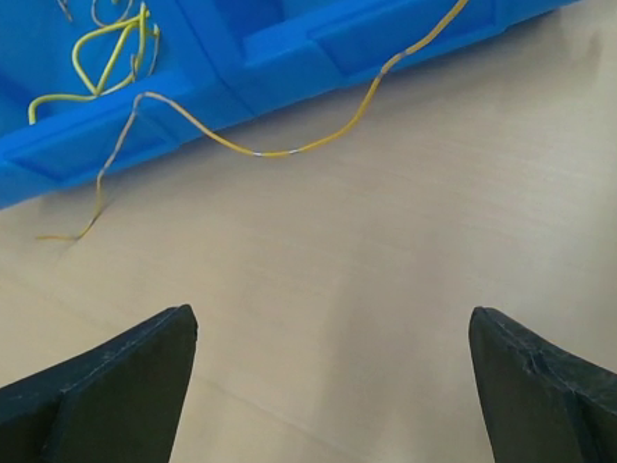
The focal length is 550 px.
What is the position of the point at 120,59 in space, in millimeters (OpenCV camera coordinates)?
(-108, -99, 326)

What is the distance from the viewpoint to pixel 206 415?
239mm

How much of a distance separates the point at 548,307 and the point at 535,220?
3.5 centimetres

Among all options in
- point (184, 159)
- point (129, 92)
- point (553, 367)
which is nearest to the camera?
point (553, 367)

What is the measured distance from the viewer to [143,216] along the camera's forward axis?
0.947 ft

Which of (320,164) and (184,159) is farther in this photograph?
(184,159)

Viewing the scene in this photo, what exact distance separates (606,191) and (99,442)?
0.19 m

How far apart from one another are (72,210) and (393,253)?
186mm

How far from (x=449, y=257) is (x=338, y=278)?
4.8 centimetres

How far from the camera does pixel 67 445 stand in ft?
0.28

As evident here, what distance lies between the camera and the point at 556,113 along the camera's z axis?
220 mm

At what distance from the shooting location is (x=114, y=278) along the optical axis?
0.28 meters

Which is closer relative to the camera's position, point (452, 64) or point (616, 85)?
point (616, 85)

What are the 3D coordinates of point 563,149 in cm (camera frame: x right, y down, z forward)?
(10.3, -3.3, 21.4)

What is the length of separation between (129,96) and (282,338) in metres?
0.12

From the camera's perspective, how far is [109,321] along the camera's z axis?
0.28 m

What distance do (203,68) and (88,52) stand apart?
0.507 ft

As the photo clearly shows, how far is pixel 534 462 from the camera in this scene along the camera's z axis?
3.80 inches

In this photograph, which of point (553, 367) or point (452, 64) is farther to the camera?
point (452, 64)

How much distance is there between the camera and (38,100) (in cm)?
29.2

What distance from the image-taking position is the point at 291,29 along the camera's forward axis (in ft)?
0.71

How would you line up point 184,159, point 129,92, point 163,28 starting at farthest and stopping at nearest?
point 184,159
point 129,92
point 163,28

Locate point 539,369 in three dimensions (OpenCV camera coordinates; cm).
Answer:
(4.2, 2.5, 9.4)
